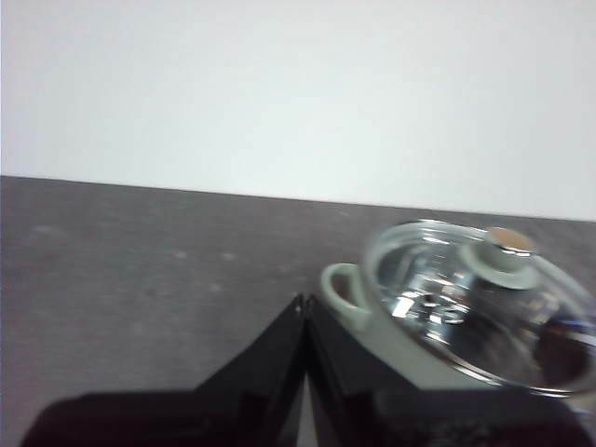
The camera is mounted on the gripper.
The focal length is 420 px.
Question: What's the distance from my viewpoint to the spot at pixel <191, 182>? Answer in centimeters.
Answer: 74 cm

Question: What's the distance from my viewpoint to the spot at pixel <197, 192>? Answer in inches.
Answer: 29 in

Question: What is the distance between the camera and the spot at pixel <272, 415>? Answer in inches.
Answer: 3 in

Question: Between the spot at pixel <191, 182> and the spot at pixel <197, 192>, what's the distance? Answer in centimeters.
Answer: 2 cm

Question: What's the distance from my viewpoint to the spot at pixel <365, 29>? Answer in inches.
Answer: 26 in

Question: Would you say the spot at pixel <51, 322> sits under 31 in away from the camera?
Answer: yes

